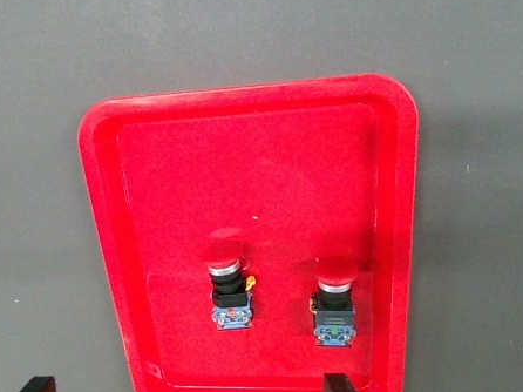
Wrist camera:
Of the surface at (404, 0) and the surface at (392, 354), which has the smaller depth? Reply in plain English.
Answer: The surface at (404, 0), I think.
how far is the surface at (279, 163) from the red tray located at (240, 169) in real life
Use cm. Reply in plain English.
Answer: Straight line: 3.3 centimeters.
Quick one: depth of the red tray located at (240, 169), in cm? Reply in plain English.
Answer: Depth: 39.4 centimeters.
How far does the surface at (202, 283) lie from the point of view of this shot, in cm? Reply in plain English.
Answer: It's about 43.3 centimeters away.
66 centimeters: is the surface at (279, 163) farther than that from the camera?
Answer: No.
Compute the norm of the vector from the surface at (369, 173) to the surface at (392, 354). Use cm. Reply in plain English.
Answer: roughly 16.4 centimeters
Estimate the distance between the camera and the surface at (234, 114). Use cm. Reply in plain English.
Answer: It's about 37.8 centimeters away.
